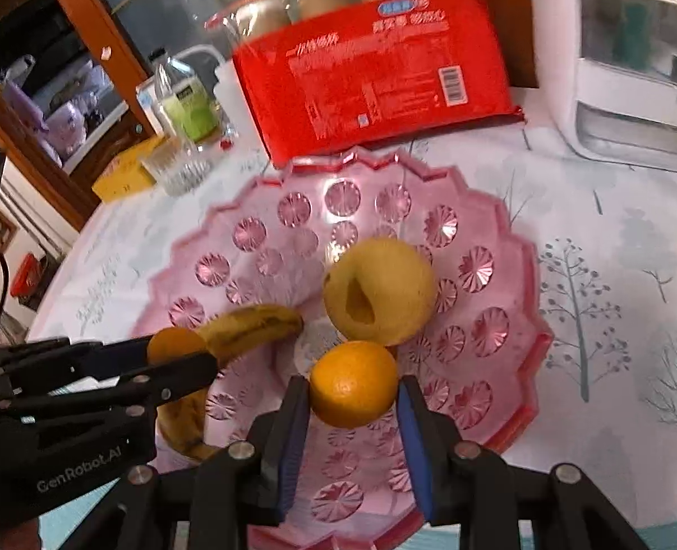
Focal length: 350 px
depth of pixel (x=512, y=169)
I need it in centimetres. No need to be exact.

29

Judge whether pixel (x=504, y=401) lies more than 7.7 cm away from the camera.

Yes.

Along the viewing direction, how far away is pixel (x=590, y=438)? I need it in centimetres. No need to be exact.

15

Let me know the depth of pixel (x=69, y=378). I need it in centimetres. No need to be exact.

13

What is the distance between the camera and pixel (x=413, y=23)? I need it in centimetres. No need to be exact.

27

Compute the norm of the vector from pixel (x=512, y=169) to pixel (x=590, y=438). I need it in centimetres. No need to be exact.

25

